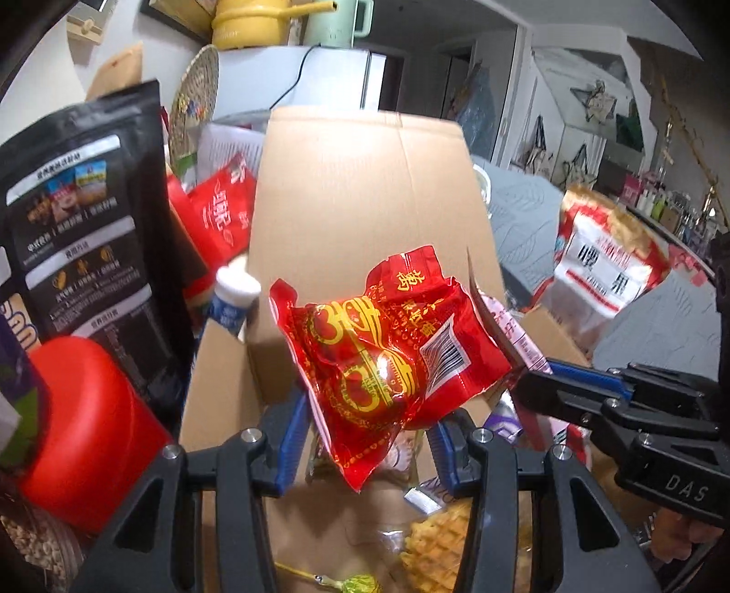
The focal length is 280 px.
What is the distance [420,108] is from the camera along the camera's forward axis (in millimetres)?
2590

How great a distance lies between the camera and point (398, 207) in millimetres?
240

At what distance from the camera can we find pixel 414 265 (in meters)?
0.130

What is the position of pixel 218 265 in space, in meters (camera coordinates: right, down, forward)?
(-0.105, -0.031, 0.182)

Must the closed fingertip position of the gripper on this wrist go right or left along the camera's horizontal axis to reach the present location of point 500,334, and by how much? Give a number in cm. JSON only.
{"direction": "right", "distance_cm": 6.4}

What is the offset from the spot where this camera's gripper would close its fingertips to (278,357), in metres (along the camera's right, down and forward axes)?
(-0.065, 0.003, 0.075)

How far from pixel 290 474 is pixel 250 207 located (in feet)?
0.927

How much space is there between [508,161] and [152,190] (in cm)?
202.5

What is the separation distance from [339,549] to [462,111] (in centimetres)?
234.6

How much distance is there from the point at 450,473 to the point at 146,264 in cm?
19.8

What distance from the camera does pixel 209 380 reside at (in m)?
0.136

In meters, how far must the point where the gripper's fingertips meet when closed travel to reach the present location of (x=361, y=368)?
0.027

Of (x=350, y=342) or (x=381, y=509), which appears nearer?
(x=350, y=342)

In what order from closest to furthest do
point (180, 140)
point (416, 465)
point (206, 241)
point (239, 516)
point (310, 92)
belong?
point (239, 516), point (206, 241), point (416, 465), point (180, 140), point (310, 92)

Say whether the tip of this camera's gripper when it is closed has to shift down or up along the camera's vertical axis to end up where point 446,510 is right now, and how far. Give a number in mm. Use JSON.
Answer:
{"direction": "down", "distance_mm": 105}

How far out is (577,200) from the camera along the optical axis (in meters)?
0.254

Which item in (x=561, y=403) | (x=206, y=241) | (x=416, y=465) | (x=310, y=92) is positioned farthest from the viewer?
(x=310, y=92)

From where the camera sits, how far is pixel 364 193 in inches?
9.28

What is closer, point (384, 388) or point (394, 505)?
point (384, 388)

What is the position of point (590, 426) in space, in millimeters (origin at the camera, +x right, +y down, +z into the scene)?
(93, 49, 79)

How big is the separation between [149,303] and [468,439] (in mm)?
200

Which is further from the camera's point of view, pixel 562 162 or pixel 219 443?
pixel 562 162

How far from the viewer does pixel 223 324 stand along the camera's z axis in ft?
0.566

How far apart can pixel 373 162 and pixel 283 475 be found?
0.860ft

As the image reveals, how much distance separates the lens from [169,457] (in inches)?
2.42

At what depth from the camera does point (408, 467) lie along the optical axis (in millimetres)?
191

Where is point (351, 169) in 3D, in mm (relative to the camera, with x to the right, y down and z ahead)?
(-11, -130, 239)
